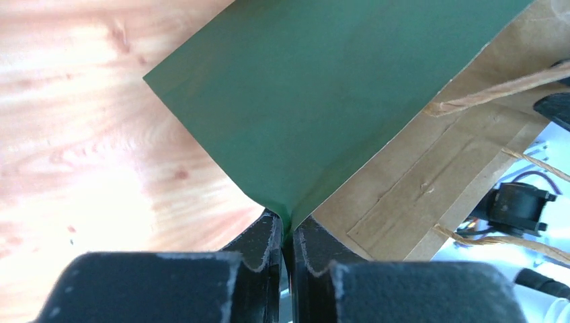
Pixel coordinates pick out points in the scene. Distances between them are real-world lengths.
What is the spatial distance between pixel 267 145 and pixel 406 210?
10.9 cm

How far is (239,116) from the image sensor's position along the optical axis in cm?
17.4

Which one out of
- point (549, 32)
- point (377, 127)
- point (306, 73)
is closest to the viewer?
point (377, 127)

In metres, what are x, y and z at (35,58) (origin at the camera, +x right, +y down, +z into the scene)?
(-0.265, -0.110, 0.298)

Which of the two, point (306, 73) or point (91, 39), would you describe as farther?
point (91, 39)

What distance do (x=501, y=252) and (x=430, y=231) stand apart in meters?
0.646

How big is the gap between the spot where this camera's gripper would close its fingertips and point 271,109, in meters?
0.052

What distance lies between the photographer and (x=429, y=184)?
20.1 cm

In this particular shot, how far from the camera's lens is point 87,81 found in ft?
1.045

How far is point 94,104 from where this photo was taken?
1.060 ft

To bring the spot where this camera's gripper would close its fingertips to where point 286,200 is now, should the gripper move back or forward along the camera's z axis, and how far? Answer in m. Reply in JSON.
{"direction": "back", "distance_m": 0.020}

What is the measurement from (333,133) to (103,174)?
0.303 meters

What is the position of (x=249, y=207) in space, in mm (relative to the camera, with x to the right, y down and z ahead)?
(-57, 61, 409)

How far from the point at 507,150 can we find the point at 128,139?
368 mm

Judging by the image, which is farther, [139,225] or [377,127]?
[139,225]

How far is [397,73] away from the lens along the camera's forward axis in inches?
5.90

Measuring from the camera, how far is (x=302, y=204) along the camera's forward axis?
12.4 cm

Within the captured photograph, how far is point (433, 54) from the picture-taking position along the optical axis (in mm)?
147

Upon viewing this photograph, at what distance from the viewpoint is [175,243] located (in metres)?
0.373

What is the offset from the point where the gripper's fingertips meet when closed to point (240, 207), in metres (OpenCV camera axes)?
(-0.068, 0.043, 0.254)

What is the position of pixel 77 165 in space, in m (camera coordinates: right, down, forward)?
(-0.238, 0.001, 0.322)

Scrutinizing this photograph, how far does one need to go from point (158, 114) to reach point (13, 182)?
0.527 ft

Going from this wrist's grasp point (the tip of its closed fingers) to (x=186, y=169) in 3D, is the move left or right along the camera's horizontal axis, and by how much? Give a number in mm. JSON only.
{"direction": "left", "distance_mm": 131}

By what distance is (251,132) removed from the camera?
0.531 feet

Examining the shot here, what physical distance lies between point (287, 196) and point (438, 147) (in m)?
0.139

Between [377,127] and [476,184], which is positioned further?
[476,184]

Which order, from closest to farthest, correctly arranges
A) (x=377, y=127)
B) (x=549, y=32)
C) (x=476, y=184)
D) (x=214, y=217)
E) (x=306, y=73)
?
1. (x=377, y=127)
2. (x=306, y=73)
3. (x=476, y=184)
4. (x=549, y=32)
5. (x=214, y=217)
